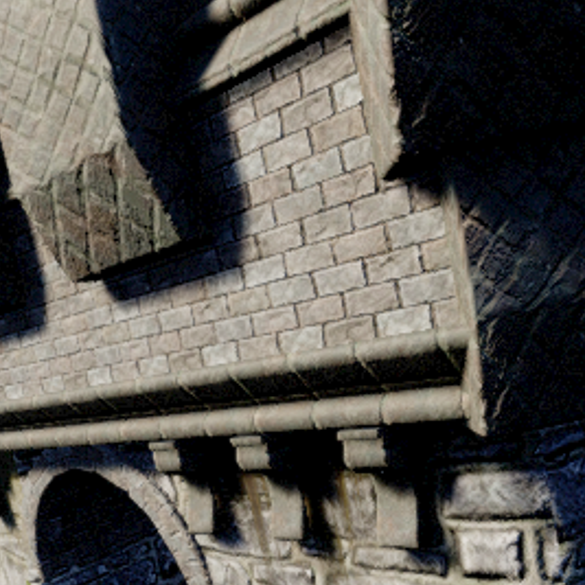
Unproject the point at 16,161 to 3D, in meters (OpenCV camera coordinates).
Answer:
(-1.85, -0.83, 5.14)

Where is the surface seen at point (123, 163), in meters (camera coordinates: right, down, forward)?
(-0.98, -0.72, 4.43)

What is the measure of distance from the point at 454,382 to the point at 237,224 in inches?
66.4

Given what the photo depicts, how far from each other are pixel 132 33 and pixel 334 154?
1.48 meters

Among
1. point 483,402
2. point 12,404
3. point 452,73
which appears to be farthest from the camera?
point 12,404

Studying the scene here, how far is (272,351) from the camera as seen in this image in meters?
4.39

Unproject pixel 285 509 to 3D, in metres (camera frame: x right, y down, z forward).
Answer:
(-0.05, 1.59, 4.95)

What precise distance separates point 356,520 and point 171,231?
2.27 meters

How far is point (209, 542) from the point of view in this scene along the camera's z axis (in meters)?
5.82

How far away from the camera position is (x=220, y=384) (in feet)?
15.5

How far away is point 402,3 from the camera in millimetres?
3016

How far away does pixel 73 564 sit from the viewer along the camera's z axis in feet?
26.8

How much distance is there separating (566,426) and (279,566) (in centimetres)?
257

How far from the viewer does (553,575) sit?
12.5ft

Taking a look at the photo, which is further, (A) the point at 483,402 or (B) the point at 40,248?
(B) the point at 40,248

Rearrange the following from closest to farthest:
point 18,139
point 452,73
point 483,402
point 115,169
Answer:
point 452,73
point 483,402
point 115,169
point 18,139

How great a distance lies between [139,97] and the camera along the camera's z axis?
4433 mm

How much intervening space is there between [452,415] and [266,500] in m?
2.18

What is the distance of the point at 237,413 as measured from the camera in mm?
4835

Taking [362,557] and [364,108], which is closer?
[364,108]

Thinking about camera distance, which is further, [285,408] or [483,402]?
[285,408]

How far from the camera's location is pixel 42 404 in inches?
248

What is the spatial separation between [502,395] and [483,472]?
85 cm
